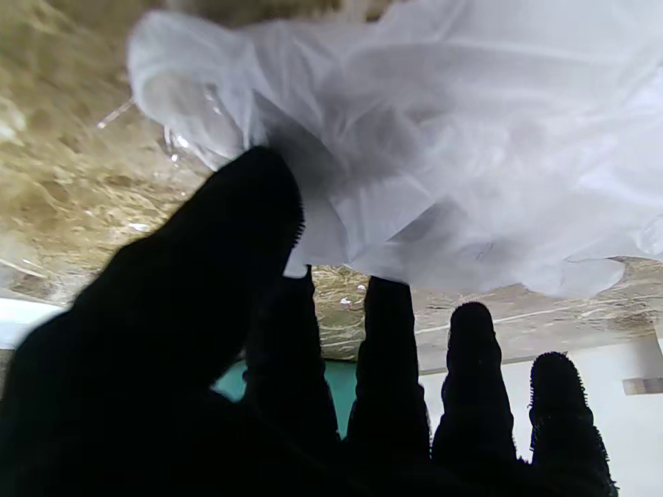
Prompt: Which one is less deep in the scene, the surface at <35, 89> or the surface at <346, 313>?
Response: surface at <35, 89>

Prompt: What's the depth to the surface at <389, 45>, in cm? Digits only.
Response: 8

Prompt: In this image, is the surface at <492, 85> over 6cm away from the camera? True or false?
Response: true

Prompt: Need the farther of the surface at <123, 206> and the surface at <407, 158> from the camera.
Response: surface at <123, 206>

Prompt: camera to the surface at <645, 57> distance pls
Use cm. Digits only.
Response: 7

Prompt: Next, the distance between the surface at <389, 45> and the surface at <645, 57>. Use cm. Digits only.
Response: 5

